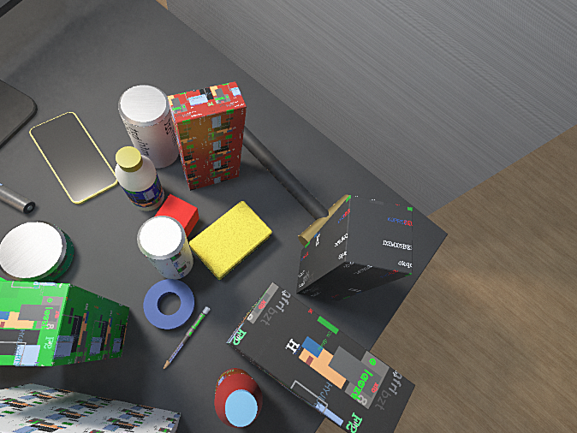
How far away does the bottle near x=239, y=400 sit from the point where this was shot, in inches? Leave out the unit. 12.5
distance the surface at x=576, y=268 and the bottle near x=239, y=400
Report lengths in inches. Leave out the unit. 66.7
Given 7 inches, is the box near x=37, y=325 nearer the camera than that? No.
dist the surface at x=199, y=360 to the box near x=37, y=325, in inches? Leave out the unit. 9.5
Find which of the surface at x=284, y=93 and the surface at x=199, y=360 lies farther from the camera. surface at x=284, y=93
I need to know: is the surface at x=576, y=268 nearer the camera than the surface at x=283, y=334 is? No.
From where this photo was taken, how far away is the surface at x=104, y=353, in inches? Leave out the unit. 14.9
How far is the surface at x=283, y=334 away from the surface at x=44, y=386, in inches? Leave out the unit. 13.8
